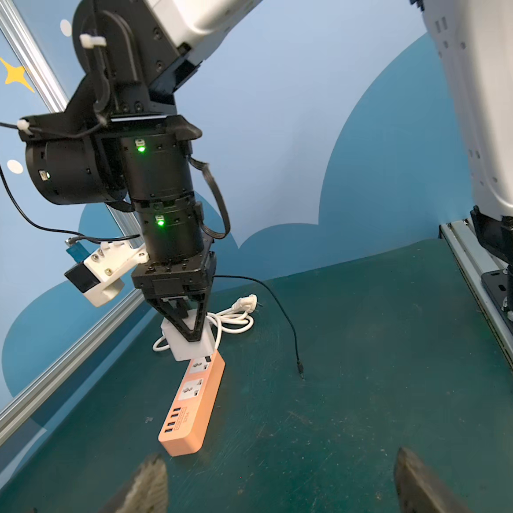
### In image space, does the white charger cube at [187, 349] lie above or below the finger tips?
above

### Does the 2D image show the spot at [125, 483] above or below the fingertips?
below

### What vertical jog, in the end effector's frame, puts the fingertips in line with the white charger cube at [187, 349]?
down: 133 millimetres

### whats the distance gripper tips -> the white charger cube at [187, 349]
approx. 277 millimetres

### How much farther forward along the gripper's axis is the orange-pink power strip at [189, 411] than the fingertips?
approx. 213 millimetres

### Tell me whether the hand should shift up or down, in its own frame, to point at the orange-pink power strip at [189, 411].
down

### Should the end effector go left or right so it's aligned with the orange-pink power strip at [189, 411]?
left

